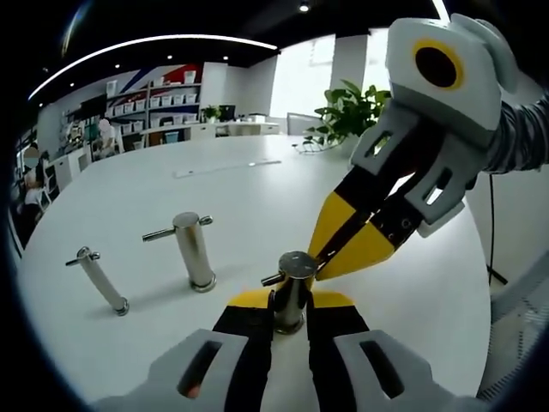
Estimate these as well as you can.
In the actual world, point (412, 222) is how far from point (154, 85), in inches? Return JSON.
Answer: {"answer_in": 222.9}
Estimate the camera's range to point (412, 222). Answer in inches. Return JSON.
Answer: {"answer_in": 3.1}
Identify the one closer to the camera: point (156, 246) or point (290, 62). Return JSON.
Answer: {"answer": "point (156, 246)"}
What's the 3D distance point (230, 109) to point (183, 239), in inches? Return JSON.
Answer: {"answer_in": 155.2}
